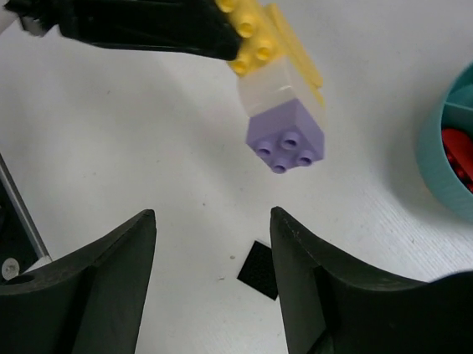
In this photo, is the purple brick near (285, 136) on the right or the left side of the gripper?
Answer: Right
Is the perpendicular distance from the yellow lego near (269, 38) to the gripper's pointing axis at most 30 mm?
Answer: No
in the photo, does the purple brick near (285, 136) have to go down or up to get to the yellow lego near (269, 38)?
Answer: Up
